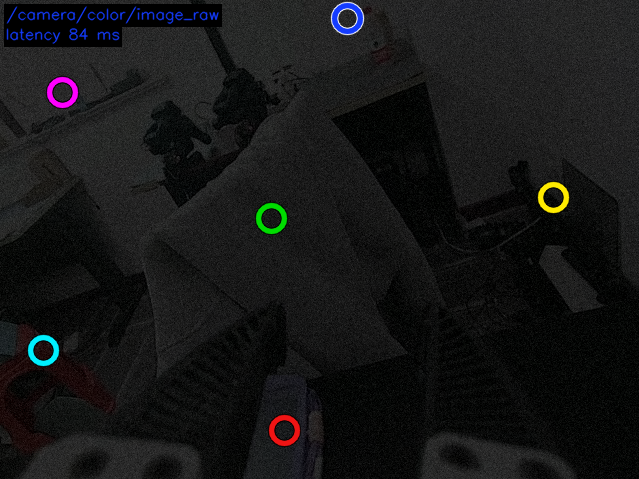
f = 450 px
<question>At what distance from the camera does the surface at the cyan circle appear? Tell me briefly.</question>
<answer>Roughly 1.62 m.</answer>
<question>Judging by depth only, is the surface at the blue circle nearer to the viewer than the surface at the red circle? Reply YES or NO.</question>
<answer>NO</answer>
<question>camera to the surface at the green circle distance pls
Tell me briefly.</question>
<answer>That's 0.52 m.</answer>
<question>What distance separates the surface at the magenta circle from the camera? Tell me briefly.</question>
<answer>Looks like 2.29 m.</answer>
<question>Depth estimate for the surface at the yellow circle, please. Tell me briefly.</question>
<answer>Somewhere near 1.28 m.</answer>
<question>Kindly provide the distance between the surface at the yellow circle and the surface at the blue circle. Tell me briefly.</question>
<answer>~1.01 m</answer>
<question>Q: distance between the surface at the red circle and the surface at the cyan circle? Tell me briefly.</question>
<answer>approx 1.48 m</answer>
